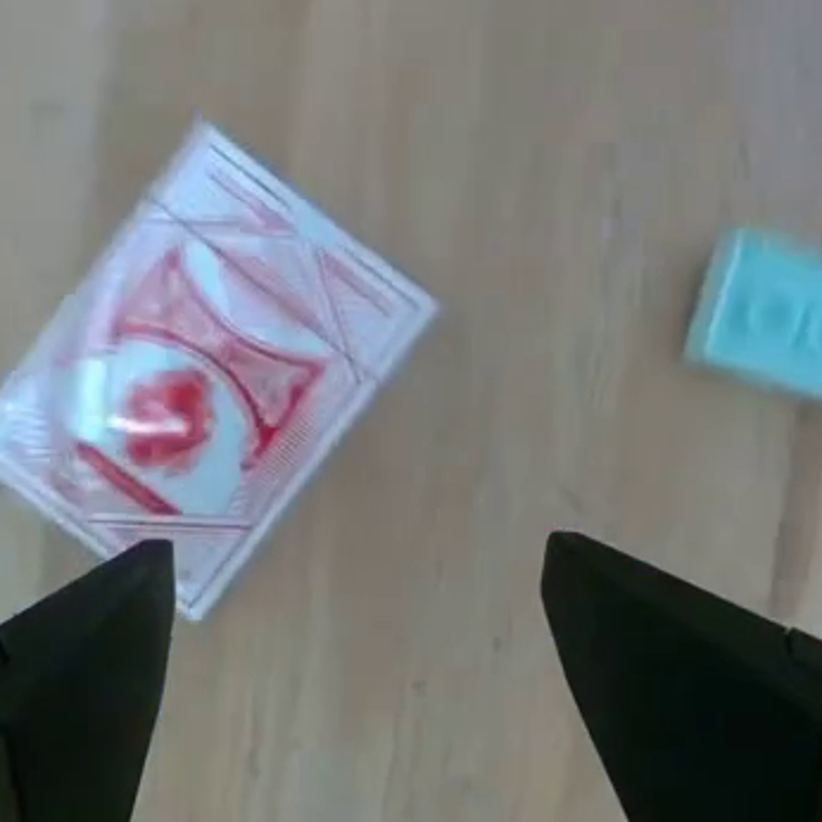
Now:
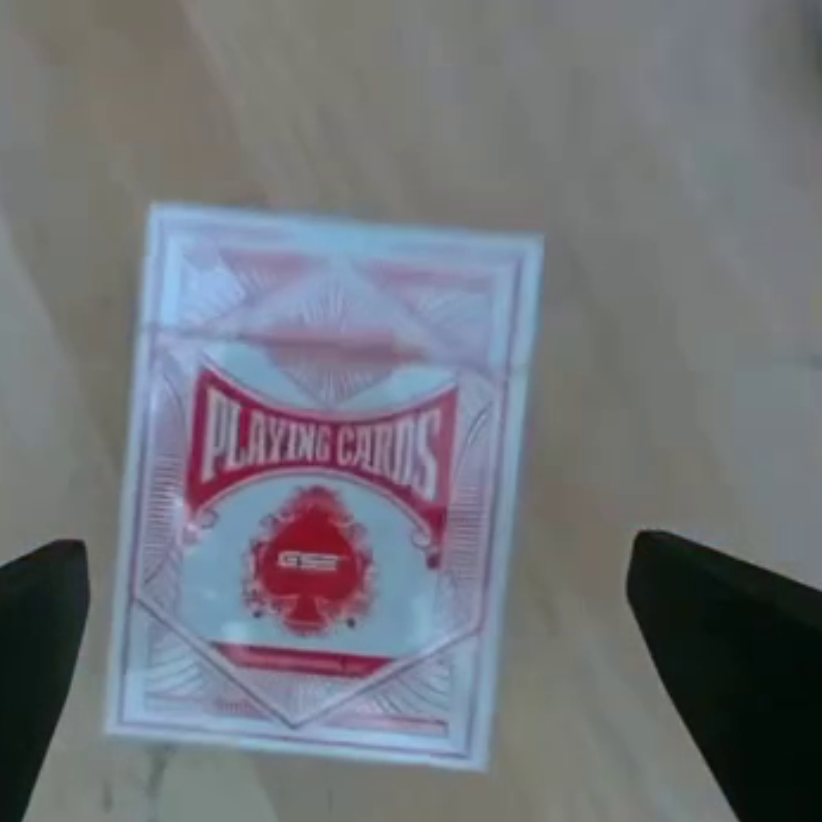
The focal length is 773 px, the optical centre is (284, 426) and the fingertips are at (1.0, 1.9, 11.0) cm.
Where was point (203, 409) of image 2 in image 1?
[155, 274]
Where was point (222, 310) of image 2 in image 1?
[208, 219]
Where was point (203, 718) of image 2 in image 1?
[34, 479]
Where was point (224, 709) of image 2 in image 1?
[53, 481]
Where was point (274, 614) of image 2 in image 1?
[122, 437]
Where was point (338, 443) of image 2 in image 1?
[231, 351]
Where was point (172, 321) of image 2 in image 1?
[171, 205]
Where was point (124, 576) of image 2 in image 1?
[36, 351]
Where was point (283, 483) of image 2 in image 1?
[180, 356]
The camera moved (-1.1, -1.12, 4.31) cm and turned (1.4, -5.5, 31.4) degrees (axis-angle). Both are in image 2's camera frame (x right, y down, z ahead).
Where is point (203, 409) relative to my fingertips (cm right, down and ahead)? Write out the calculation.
Match in image 1: (155, 274)
Lens distortion: small
Corrected for the turn = (155, 274) rotated by (-1.4, 5.5, -31.4) degrees = (173, 363)
Shift in y = 363 - 409 = -46 px
Pixels from centre = 363 - 426 = -63 px
Depth = (focal length * move down - pixels from centre * move ahead) / shift = (773 * (-1.12) - (-63) * 4.31) / (-46) = (-865.76 - (-271.53)) / (-46) = -594.23 / (-46) = 12.9 cm
Right of the camera = (x - centre x) * depth / focal length = (203 - 284) * 12.9 / 773 = -1.4 cm
Down from the camera = (y - centre y) * depth / focal length = (409 - 426) * 12.9 / 773 = -0.3 cm
Offset = (right, down, depth) - fingertips = (-1.4, -0.3, 12.9) - (1.0, 1.9, 11.0) = (-2.4, -2.2, 1.9) cm
Between the fingers? no
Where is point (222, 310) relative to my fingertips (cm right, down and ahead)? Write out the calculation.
Match in image 1: (208, 219)
Lens distortion: small
Corrected for the turn = (208, 219) rotated by (-1.4, 5.5, -31.4) degrees = (189, 289)
Shift in x = 189 - 222 = -33 px
Pixels from centre = 189 - 284 = -95 px
Depth = (focal length * move right - pixels from centre * move ahead) / shift = (773 * (-1.1) - (-95) * 4.31) / (-33) = (-850.3 - (-409.45)) / (-33) = -440.85 / (-33) = 13.4 cm
Right of the camera = (x - centre x) * depth / focal length = (222 - 284) * 13.4 / 773 = -1.1 cm
Down from the camera = (y - centre y) * depth / focal length = (310 - 426) * 13.4 / 773 = -2.0 cm
Offset = (right, down, depth) - fingertips = (-1.1, -2.0, 13.4) - (1.0, 1.9, 11.0) = (-2.1, -3.9, 2.4) cm
Between the fingers? no
